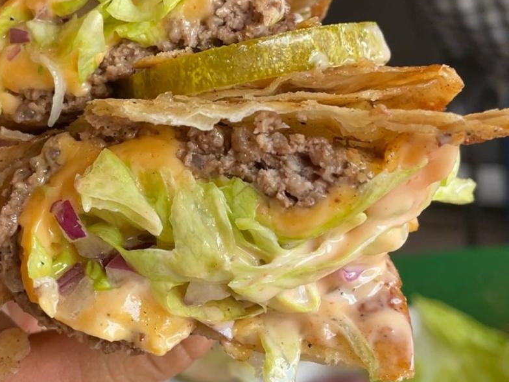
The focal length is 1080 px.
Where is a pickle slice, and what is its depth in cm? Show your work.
Location: (259, 59)
Endpoints: (122, 87), (384, 39)
Apparent span = sqrt((384 - 122)^2 + (87 - 39)^2) = 266 px
Actual span ≈ 5.1 cm
Depth = focal length * actual span / apparent span = 1080 * 5.1 / 266 = 20.7 cm
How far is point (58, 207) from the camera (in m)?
0.21
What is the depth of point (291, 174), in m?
0.21
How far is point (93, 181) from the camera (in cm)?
20.2
